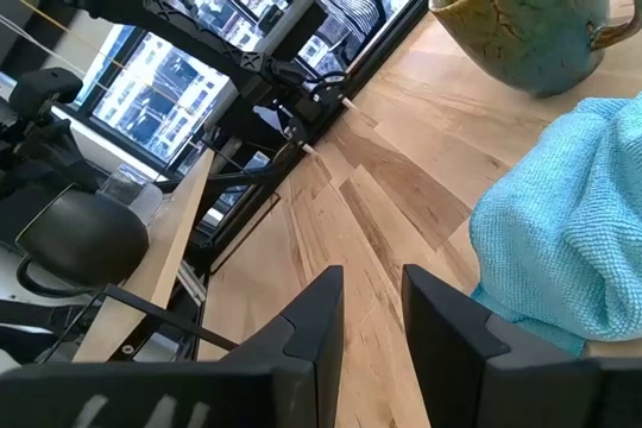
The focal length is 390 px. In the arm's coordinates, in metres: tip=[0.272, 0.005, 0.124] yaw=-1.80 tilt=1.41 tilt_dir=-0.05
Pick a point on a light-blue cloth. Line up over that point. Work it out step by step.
Light-blue cloth: at (592, 221)
Spot straight below the gripper: below the image
Gap right in the image ≈ 0.054 m
Gap up in the image ≈ 0.053 m
Image right, in the arm's axes = (cos(yaw), sin(yaw)) = (cos(-1.80), sin(-1.80)) = (-0.227, -0.974)
Image up, in the arm's axes = (-sin(yaw), cos(yaw)) = (0.974, -0.227)
Move = gap right · image right + gap up · image up = 0.054 · (-0.227, -0.974) + 0.053 · (0.974, -0.227) = (0.039, -0.065) m
Goal = tip + move = (0.272, 0.005) + (0.039, -0.065) = (0.311, -0.060) m
Length of the move = √(0.039² + (-0.065)²) = 0.076 m
Lined up before moving (within 0.02 m)? 0.076 ≥ 0.02, so no
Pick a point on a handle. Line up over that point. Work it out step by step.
Handle: at (611, 35)
Spot straight below the gripper: below the image
Gap right in the image ≈ 0.138 m
Gap up in the image ≈ 0.188 m
Image right, in the arm's axes = (cos(yaw), sin(yaw)) = (cos(-1.80), sin(-1.80)) = (-0.227, -0.974)
Image up, in the arm's axes = (-sin(yaw), cos(yaw)) = (0.974, -0.227)
Move = gap right · image right + gap up · image up = 0.138 · (-0.227, -0.974) + 0.188 · (0.974, -0.227) = (0.152, -0.177) m
Goal = tip + move = (0.272, 0.005) + (0.152, -0.177) = (0.424, -0.172) m
Length of the move = √(0.152² + (-0.177)²) = 0.233 m
Lined up before moving (within 0.02 m)? 0.233 ≥ 0.02, so no
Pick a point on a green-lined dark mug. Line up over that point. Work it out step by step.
Green-lined dark mug: at (535, 41)
Spot straight below the gripper: below the image
Gap right in the image ≈ 0.103 m
Gap up in the image ≈ 0.197 m
Image right, in the arm's axes = (cos(yaw), sin(yaw)) = (cos(-1.80), sin(-1.80)) = (-0.227, -0.974)
Image up, in the arm's axes = (-sin(yaw), cos(yaw)) = (0.974, -0.227)
Move = gap right · image right + gap up · image up = 0.103 · (-0.227, -0.974) + 0.197 · (0.974, -0.227) = (0.168, -0.145) m
Goal = tip + move = (0.272, 0.005) + (0.168, -0.145) = (0.440, -0.140) m
Length of the move = √(0.168² + (-0.145)²) = 0.222 m
Lined up before moving (within 0.02 m)? 0.222 ≥ 0.02, so no
